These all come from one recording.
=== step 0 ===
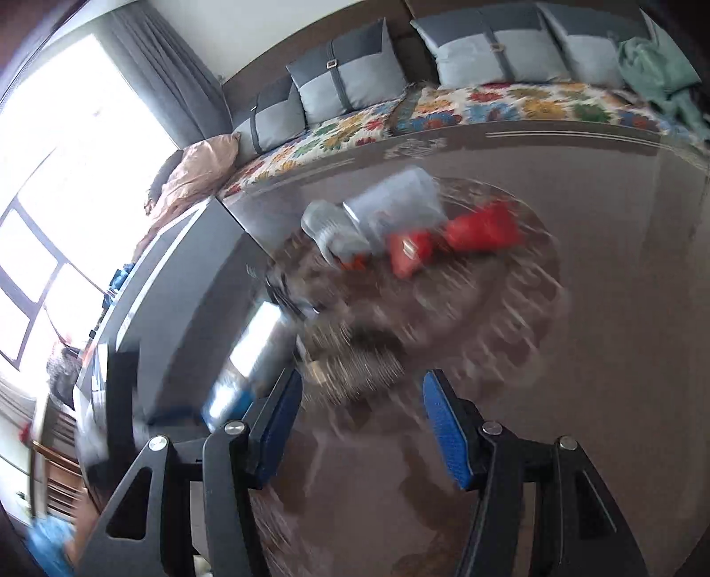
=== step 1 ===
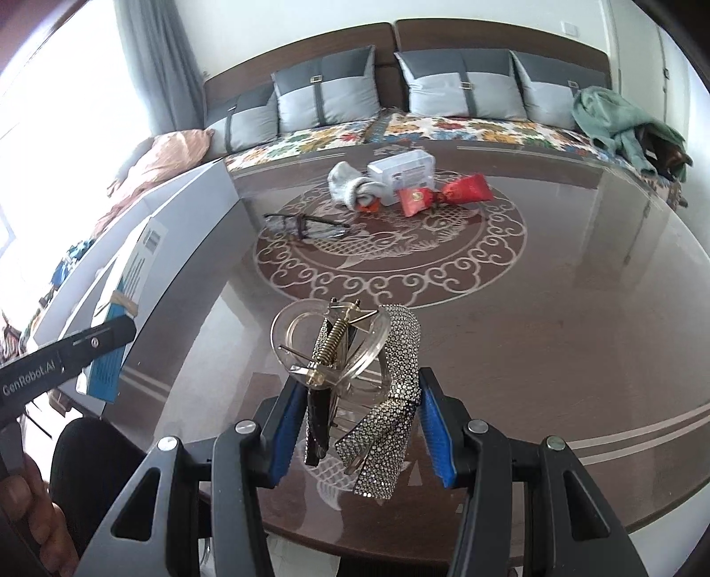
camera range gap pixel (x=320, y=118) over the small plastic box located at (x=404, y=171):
80.2cm
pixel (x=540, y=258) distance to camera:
24.2cm
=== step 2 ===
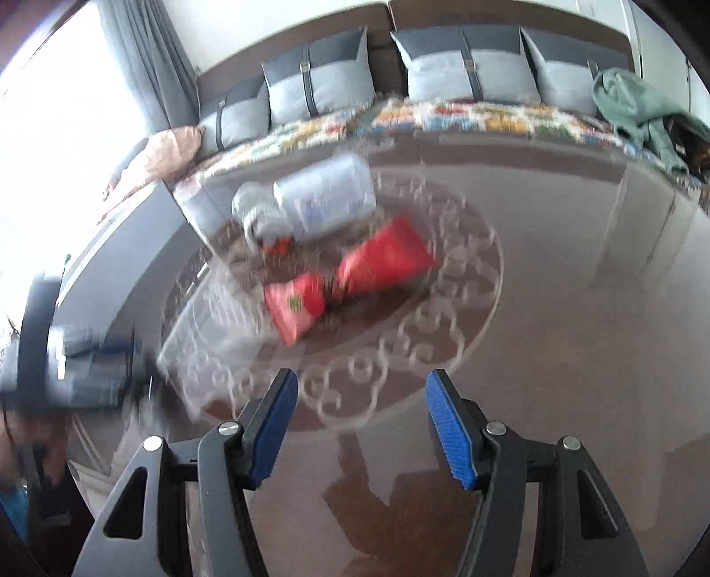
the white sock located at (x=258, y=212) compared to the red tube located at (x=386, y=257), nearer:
the red tube
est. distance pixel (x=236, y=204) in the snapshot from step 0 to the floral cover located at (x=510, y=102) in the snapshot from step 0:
84.6cm
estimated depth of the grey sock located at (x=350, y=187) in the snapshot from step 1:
32.3cm
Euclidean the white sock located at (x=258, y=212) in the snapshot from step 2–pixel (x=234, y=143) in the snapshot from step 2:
130.7cm
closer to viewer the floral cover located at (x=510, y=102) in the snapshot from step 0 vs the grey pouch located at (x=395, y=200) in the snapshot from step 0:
the grey pouch
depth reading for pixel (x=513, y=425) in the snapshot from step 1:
15.1cm
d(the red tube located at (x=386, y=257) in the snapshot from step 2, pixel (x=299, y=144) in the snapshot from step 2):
79.9cm
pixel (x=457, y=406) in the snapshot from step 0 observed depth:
8.5cm
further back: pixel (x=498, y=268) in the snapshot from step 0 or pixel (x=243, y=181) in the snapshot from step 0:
pixel (x=243, y=181) in the snapshot from step 0
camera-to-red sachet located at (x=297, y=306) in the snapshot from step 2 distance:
18.4cm
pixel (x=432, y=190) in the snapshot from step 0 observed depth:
24.3cm
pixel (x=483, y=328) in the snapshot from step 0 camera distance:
19.1cm
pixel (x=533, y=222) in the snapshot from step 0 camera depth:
22.1cm
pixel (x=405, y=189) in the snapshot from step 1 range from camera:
33.1cm
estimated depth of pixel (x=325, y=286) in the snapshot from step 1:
27.3cm
